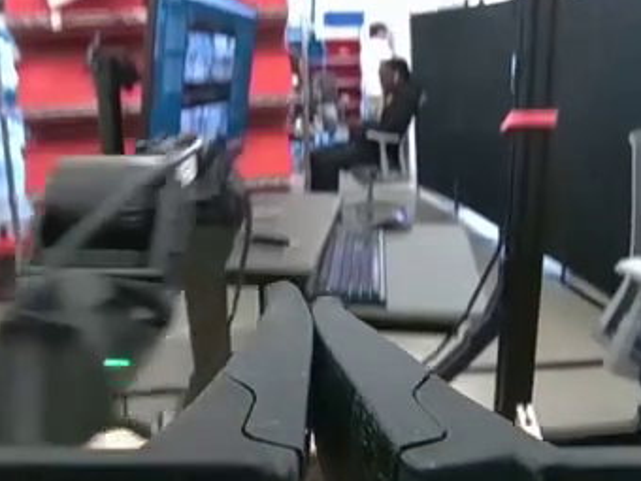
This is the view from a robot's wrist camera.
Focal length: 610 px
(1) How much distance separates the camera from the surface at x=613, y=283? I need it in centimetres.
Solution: 303.2
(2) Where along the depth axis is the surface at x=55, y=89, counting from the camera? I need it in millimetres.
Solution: 2172
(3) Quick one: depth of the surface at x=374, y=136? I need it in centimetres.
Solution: 399.2
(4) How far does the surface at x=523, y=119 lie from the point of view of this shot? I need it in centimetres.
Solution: 66.9
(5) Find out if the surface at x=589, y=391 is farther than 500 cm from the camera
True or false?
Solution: false
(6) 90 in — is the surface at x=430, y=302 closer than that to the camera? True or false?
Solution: true
